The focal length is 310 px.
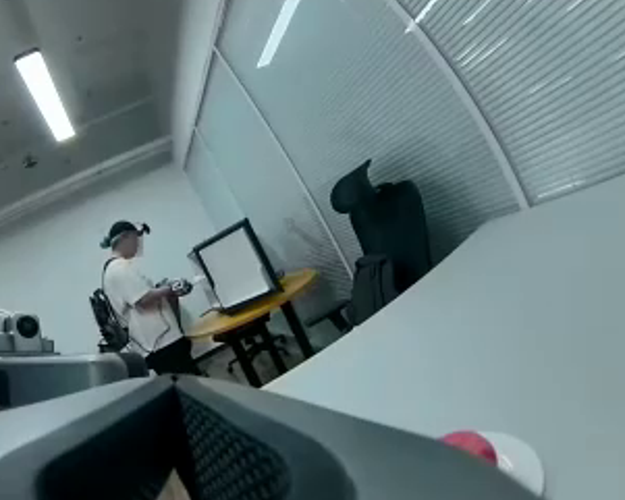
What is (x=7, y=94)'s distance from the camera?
2.122 m

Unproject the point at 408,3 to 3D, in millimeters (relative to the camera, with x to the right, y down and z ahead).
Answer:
(406, -840, 987)

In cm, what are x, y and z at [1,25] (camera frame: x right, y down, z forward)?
(-262.8, -214.1, 146.9)

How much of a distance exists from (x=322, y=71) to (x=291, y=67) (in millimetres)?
247

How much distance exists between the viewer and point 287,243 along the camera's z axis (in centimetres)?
265.4

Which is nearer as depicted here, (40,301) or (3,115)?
(3,115)

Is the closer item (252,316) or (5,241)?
(252,316)

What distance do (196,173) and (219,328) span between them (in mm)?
2699

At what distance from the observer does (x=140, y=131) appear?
389.7cm

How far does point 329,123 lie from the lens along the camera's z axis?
163.7cm

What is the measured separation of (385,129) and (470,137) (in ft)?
1.277

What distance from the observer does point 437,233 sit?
4.765ft

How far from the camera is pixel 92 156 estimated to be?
356.2 centimetres

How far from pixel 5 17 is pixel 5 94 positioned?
1066 millimetres

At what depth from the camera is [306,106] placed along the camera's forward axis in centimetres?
170.7

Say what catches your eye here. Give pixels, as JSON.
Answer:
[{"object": "apple", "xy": [470, 445]}, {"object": "plate", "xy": [522, 465]}]

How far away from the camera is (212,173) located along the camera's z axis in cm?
336.5

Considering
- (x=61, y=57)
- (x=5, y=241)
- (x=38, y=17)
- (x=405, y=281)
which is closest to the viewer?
(x=405, y=281)
